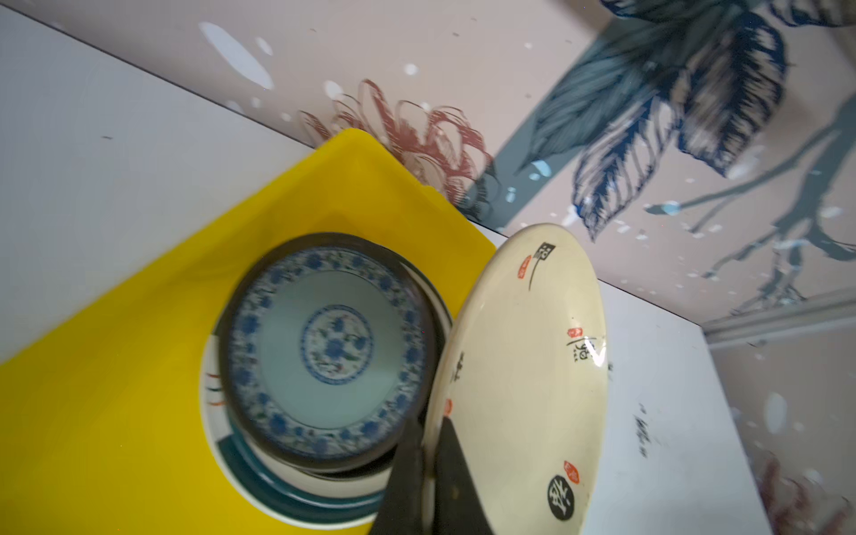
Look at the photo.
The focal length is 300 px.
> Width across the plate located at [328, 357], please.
147 mm
